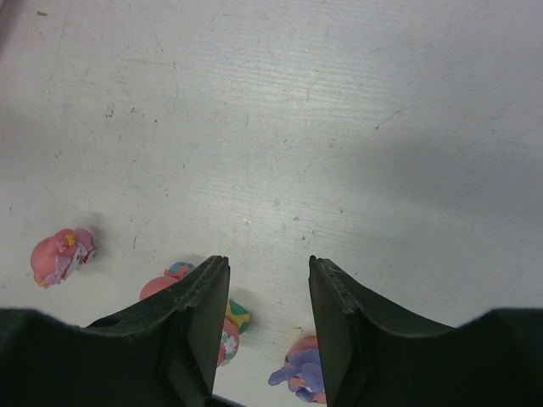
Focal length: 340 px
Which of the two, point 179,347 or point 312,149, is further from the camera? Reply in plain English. Between point 179,347 and point 312,149, the greater distance from the camera belongs to point 312,149.
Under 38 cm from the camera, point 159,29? Yes.
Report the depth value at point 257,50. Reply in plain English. From where the picture was taken, point 257,50 is about 26.2 cm away.
